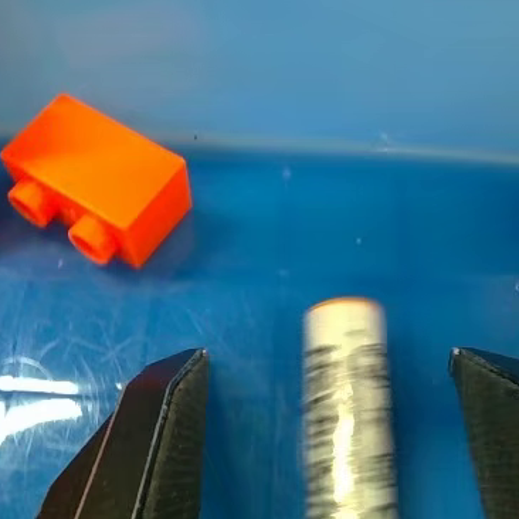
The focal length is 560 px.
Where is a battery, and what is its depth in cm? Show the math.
Pixel: (350, 453)
Opposite edges: (305, 450), (393, 445)
Size in pixels = sqrt((393 - 305)**2 + (450 - 445)**2) = 88 px
Real size ~ 1.5 cm
Depth = focal length * real size / size in pixels = 560 * 1.5 / 88 = 9.5 cm
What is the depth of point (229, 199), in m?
0.12
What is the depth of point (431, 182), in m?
0.13
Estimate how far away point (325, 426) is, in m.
0.10
